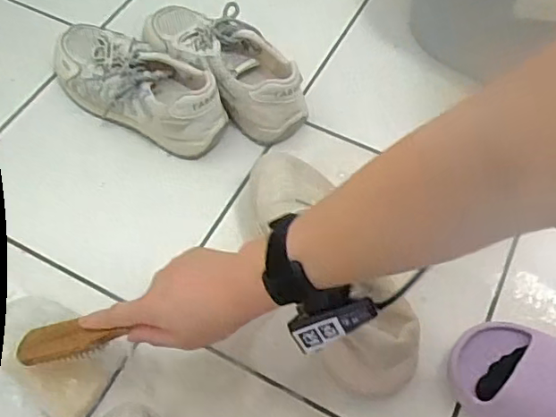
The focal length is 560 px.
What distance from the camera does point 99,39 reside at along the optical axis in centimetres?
67.7

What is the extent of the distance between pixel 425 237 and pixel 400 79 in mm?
513

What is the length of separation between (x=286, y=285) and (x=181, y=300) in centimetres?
9.5

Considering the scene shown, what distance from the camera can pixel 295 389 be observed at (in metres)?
0.53

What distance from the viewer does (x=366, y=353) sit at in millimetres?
485

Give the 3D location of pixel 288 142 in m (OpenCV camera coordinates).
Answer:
(0.012, -0.079, 0.672)

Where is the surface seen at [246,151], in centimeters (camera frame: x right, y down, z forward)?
(-3.9, -7.0, 68.5)

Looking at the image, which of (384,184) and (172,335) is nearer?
(384,184)

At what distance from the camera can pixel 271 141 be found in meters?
0.67

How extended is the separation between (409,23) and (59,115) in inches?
19.01

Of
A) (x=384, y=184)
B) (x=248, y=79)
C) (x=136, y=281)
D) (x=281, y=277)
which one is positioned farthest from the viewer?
(x=248, y=79)

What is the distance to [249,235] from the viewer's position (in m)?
0.57

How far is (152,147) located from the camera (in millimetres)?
670

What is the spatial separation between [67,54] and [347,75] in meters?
0.36

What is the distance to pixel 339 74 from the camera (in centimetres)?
76.7

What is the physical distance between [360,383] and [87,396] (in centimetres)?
25.3

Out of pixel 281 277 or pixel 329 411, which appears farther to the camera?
pixel 329 411

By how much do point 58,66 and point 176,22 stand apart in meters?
0.16

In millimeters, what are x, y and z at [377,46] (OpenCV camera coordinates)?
(136, -221, 762)

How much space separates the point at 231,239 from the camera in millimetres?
603

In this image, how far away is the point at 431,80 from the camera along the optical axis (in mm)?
791

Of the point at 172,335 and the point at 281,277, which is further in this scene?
the point at 172,335

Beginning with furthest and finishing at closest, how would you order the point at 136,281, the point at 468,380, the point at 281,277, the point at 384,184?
the point at 136,281
the point at 468,380
the point at 281,277
the point at 384,184
